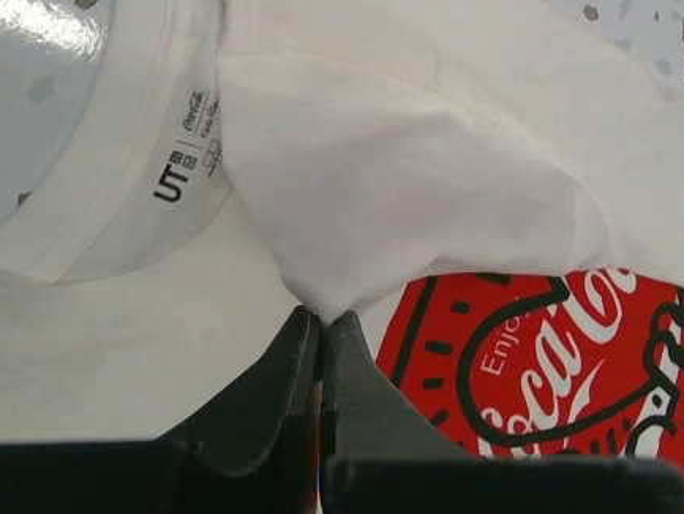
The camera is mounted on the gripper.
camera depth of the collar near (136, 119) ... 247 millimeters
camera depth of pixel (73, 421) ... 255 millimeters
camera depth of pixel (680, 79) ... 340 millimeters
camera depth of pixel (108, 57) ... 240 millimeters
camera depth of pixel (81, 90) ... 239 millimeters
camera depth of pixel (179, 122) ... 253 millimeters
